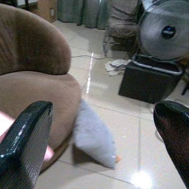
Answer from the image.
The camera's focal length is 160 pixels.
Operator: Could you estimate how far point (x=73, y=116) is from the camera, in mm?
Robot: roughly 801 millimetres
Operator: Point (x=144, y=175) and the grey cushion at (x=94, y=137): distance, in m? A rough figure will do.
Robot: roughly 0.43 metres
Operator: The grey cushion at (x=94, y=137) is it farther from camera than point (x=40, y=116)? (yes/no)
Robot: yes
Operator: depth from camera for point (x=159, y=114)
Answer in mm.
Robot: roughly 98 millimetres
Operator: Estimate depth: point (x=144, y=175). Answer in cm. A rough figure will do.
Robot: roughly 93 centimetres
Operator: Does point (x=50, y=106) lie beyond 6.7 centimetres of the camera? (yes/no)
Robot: yes
